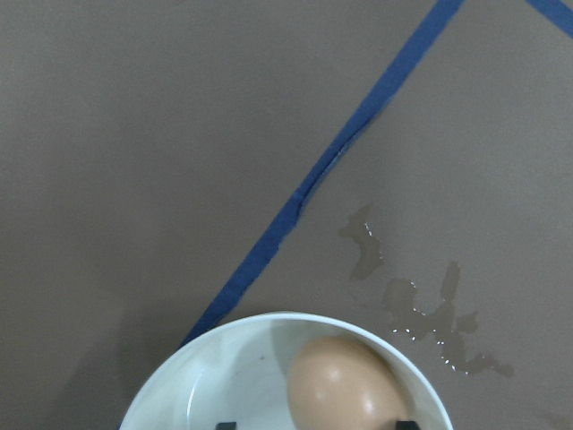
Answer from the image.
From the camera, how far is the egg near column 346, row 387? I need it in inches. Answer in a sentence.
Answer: In this image, the depth of the egg near column 346, row 387 is roughly 6.7 inches.
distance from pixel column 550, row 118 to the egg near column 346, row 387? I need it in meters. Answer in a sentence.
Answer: A string stretched from pixel column 550, row 118 to the egg near column 346, row 387 would measure 0.151 meters.
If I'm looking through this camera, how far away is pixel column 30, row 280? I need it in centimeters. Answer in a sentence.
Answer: The distance from the camera to pixel column 30, row 280 is 18.9 centimeters.
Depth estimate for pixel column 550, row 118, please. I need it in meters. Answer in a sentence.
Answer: The estimated depth of pixel column 550, row 118 from the camera is 0.190 meters.
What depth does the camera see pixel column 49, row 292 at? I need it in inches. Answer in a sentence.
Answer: The distance from the camera to pixel column 49, row 292 is 7.5 inches.
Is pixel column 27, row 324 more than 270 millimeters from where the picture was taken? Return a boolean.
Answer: False
